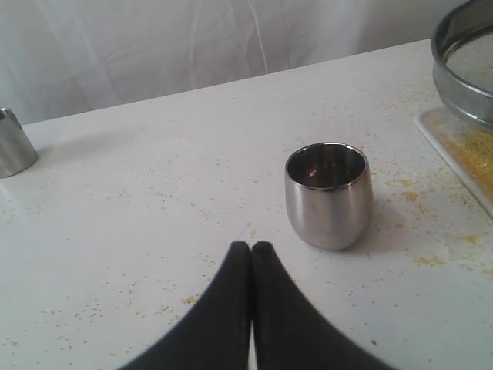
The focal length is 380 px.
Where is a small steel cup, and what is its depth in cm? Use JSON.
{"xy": [330, 196], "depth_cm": 28.2}
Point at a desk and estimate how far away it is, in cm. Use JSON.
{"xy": [115, 231], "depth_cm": 39.7}
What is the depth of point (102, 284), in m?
0.337
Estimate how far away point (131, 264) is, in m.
0.352
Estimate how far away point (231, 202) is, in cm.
40.2
